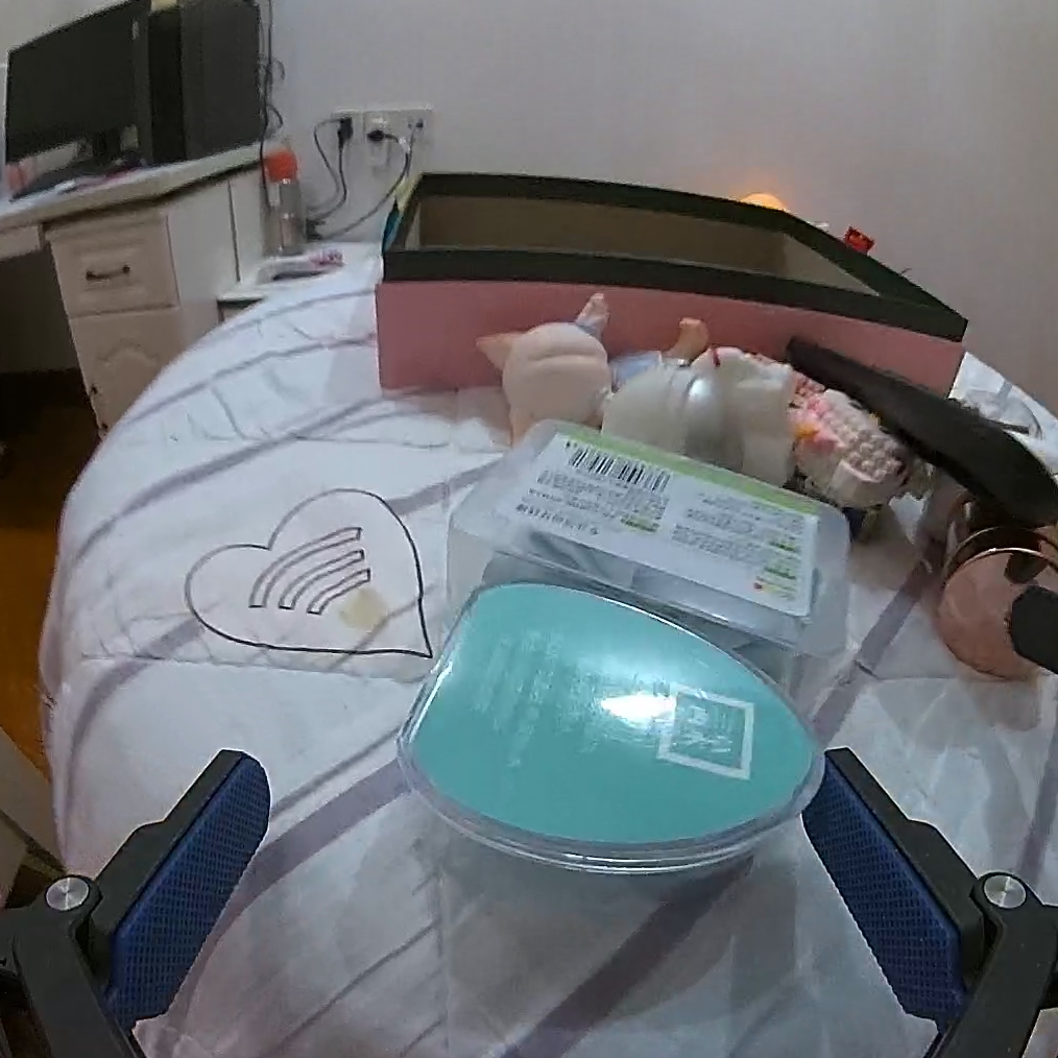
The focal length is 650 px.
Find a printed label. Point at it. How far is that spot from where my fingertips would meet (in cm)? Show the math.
Where the fingertips would meet: pixel (528, 737), depth ≈ 13.1 cm
Printed label: pixel (650, 542), depth ≈ 13.6 cm
Ahead = object depth - fingertip depth = 13.6 - 13.1 = 0.5 cm
Right of the fingertips ≈ 2.6 cm
Down from the fingertips ≈ -4.1 cm
Distance = √(ahead² + right² + down²) = √(0.5² + 2.6² + (-4.1)²) = 4.9 cm
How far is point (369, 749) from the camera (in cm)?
12.7
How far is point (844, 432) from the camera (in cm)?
18.0
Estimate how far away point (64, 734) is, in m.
0.140
